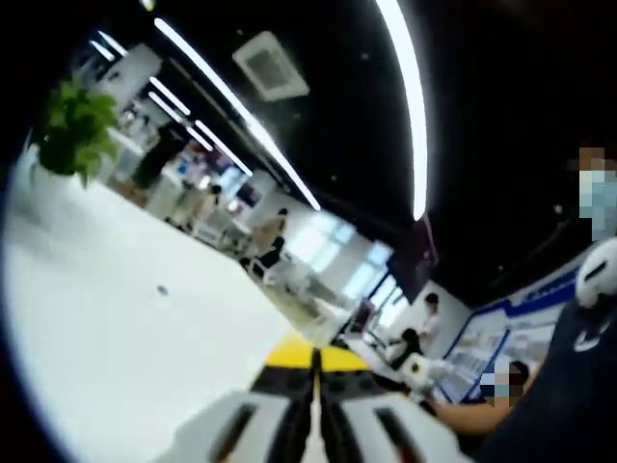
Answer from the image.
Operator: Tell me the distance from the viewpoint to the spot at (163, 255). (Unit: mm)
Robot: 568 mm
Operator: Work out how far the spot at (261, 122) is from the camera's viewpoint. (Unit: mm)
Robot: 3393 mm
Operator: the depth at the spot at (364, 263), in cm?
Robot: 462.9 cm
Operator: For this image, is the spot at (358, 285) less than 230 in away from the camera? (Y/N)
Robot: Y
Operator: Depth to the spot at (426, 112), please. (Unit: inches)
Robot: 46.0 in
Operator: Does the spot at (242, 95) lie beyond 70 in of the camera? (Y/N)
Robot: Y
